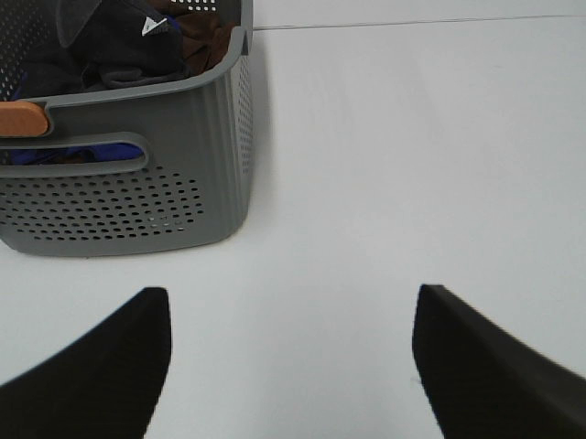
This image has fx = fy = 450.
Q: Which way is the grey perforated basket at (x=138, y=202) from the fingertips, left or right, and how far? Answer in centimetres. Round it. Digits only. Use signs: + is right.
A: -12
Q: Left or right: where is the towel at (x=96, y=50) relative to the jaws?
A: left
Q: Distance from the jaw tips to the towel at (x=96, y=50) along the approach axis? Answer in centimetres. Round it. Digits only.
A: 35
